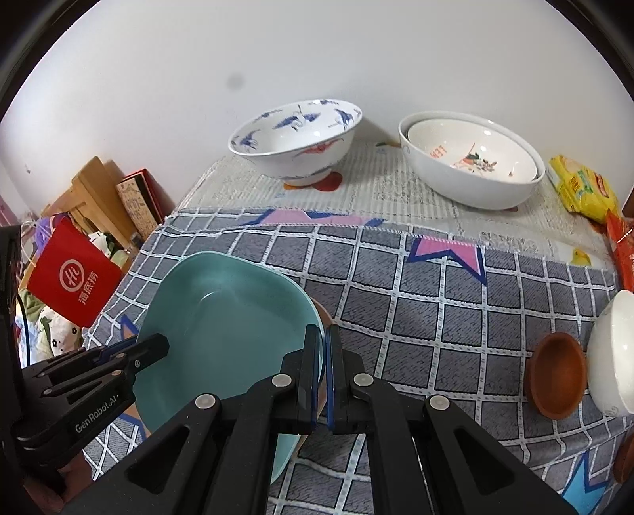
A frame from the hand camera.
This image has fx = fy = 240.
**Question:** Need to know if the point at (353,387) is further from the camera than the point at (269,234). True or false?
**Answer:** False

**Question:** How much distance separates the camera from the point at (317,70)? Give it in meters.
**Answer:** 0.283 metres

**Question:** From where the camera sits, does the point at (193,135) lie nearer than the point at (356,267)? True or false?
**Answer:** False

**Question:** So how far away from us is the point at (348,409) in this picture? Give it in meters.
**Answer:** 0.067 metres

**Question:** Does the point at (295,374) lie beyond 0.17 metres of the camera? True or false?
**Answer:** False

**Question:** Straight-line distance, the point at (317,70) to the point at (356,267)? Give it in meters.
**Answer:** 0.314 metres

